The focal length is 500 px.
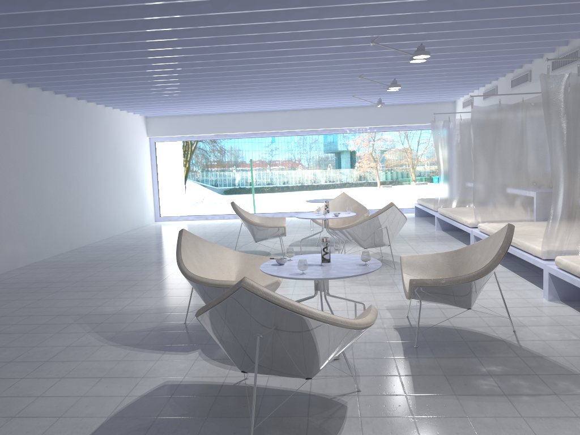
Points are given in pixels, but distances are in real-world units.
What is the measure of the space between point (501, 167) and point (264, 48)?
3.27 m

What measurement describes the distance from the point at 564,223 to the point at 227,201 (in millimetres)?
10167

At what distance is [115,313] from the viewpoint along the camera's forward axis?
435 centimetres

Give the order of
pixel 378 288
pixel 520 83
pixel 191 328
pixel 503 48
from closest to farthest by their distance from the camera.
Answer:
1. pixel 191 328
2. pixel 378 288
3. pixel 503 48
4. pixel 520 83

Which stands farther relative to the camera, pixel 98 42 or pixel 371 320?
pixel 98 42

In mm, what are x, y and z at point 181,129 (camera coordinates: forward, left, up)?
(11599, 2505, 2034)

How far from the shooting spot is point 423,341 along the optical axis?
338 centimetres

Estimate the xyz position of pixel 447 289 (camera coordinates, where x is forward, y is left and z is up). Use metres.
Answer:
(3.13, -0.98, -0.45)

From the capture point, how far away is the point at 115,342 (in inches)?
142

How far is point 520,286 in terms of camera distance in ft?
15.4

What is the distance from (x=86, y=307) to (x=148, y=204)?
7219 mm

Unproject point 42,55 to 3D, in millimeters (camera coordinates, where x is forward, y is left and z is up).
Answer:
(5253, 2591, 1697)

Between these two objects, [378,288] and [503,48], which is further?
[503,48]

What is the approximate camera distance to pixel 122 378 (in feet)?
9.75

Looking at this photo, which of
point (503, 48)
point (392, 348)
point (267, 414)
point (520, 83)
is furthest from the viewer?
point (520, 83)

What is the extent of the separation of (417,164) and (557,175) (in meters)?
8.96

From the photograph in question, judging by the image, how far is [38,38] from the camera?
456cm

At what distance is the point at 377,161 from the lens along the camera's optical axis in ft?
42.9

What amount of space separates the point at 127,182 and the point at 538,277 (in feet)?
26.6

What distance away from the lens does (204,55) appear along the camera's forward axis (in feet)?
19.1

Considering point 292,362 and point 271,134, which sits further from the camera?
point 271,134

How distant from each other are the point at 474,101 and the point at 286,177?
529 centimetres

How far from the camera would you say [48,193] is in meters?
7.51
